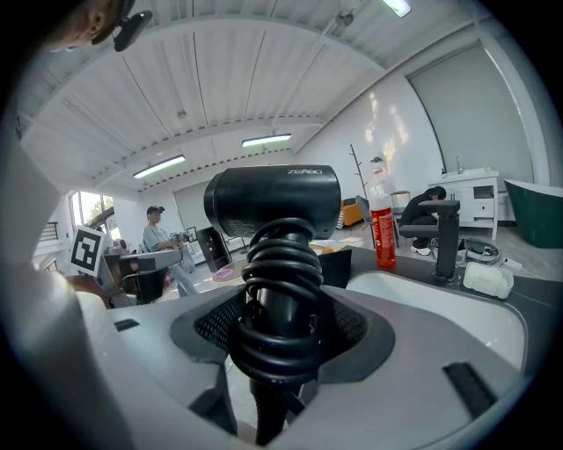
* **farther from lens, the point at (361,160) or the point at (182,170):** the point at (182,170)
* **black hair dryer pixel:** (272,199)
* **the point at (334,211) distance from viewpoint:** 0.10 m
